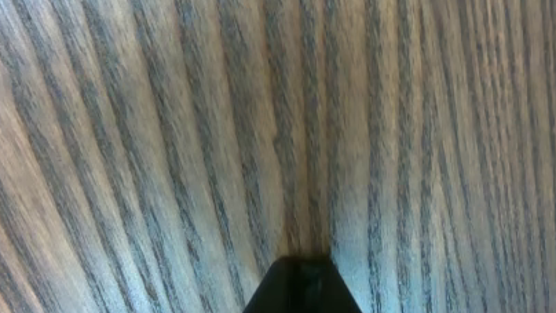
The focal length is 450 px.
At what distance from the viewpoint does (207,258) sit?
0.317ft

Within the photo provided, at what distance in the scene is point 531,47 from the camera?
0.074 metres

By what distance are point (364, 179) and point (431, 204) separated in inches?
0.60

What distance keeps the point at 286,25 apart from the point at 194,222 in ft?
0.144

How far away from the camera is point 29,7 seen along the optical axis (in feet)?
0.244

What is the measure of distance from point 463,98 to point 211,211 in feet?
0.174

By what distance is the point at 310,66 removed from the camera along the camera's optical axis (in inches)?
3.04

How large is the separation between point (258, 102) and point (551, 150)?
0.187 ft

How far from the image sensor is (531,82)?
0.077m

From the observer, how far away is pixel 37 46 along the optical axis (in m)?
0.077

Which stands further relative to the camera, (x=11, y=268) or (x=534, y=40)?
(x=11, y=268)

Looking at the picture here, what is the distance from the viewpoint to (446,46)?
0.075 metres

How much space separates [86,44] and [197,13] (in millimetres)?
20

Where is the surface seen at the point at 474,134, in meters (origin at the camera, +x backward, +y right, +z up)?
(-0.082, 0.037, 0.004)

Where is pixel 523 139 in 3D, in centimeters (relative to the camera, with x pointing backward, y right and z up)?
(-8.2, 4.7, 0.3)

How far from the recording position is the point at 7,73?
80mm

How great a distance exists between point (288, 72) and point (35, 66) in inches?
1.73

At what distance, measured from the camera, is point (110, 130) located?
0.084 meters

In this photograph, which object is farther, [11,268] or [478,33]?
[11,268]

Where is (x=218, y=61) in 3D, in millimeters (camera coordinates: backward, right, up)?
(-77, -10, 17)

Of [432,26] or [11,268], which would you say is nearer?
[432,26]
